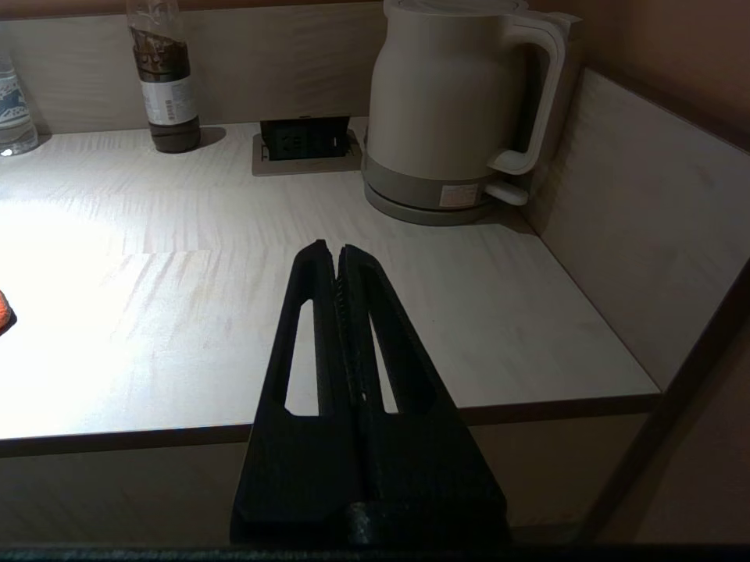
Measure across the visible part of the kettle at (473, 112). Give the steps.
Real size ≈ 16.7 cm
Edges: (371, 96), (553, 125)
Size in pixels = √((553 - 371)² + (125 - 96)²) = 184 px
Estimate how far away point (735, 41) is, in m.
0.28
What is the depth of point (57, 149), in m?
0.68
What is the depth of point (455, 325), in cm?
39.2
